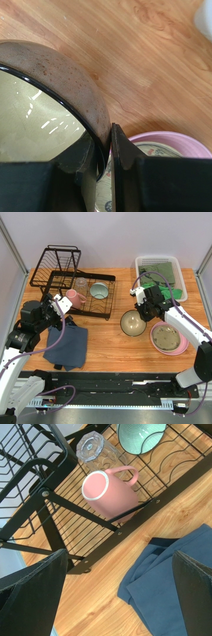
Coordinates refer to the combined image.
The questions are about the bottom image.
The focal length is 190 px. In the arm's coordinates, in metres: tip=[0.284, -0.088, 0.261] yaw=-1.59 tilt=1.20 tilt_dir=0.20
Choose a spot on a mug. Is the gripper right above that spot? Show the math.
Mug: pixel (108, 494)
Where the gripper would land: (184, 573)
Offset right in the image ≈ -0.097 m
Offset up in the image ≈ 0.130 m
Image right, in the arm's axes = (cos(yaw), sin(yaw)) = (cos(-1.59), sin(-1.59)) = (-0.019, -1.000)
Image up, in the arm's axes = (-sin(yaw), cos(yaw)) = (1.000, -0.019)
Move = offset right · image right + offset up · image up = -0.097 · (-0.019, -1.000) + 0.130 · (1.000, -0.019) = (0.132, 0.095) m
Goal = tip + move = (0.284, -0.088) + (0.132, 0.095) = (0.416, 0.007) m
Distance to move = √(0.132² + 0.095²) = 0.163 m
Lined up (within 0.02 m)? 0.163 ≥ 0.02, so no
